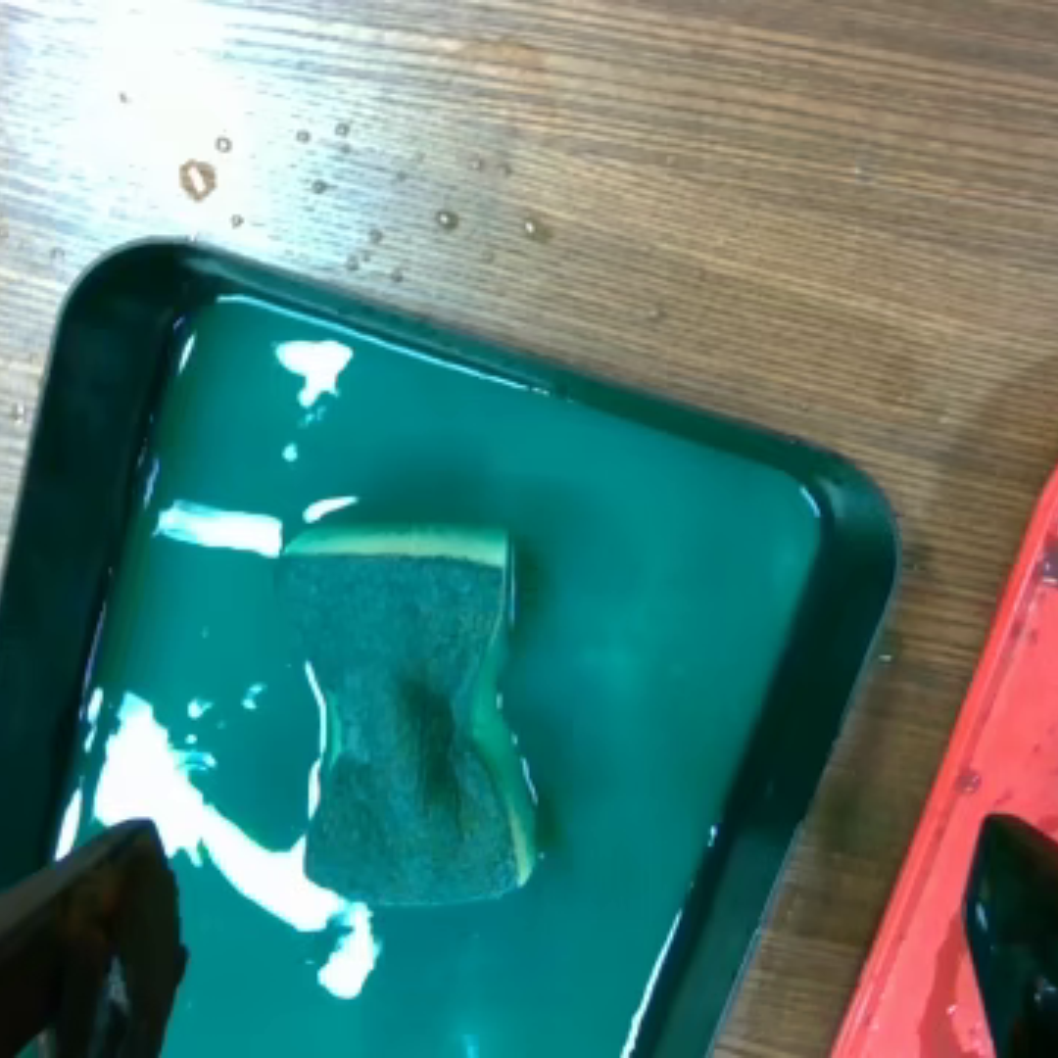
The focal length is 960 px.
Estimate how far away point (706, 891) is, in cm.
25.4
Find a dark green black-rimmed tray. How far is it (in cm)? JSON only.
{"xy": [151, 289], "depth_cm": 21.9}
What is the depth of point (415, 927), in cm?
26.3
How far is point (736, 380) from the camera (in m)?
0.24
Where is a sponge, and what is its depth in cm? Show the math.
Position in the image: (401, 589)
Endpoints: (391, 527), (423, 905)
Apparent size = √((423 - 391)² + (905 - 527)²) = 379 px
True size ≈ 9.0 cm
Depth = focal length × true size / apparent size = 960 × 9.0 / 379 = 22.8 cm
